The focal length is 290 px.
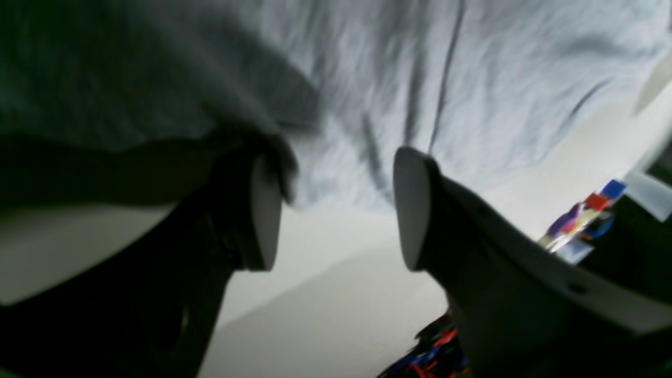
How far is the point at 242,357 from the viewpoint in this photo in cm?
21.8

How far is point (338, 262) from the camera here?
193mm

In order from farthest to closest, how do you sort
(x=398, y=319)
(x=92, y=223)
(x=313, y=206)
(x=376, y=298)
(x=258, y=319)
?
(x=398, y=319) > (x=376, y=298) > (x=258, y=319) > (x=313, y=206) > (x=92, y=223)

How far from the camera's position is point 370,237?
19.3 cm

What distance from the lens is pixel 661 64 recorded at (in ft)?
0.771

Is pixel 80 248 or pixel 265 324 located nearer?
pixel 80 248

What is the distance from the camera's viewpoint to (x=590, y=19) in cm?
15.3

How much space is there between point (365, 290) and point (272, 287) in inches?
4.01

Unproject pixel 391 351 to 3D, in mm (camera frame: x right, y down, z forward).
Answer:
(91, 268, 475)

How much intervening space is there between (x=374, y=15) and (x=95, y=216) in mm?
115

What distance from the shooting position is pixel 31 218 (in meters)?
0.088

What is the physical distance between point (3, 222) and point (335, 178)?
11.0cm

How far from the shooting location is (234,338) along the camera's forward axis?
0.193 metres

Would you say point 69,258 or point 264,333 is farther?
point 264,333

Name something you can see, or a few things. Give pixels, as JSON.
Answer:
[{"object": "T-shirt", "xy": [420, 79]}]

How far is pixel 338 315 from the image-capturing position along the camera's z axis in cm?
25.8

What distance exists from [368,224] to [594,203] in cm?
48.1

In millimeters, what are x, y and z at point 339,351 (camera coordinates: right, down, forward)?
(4, 188, 334)
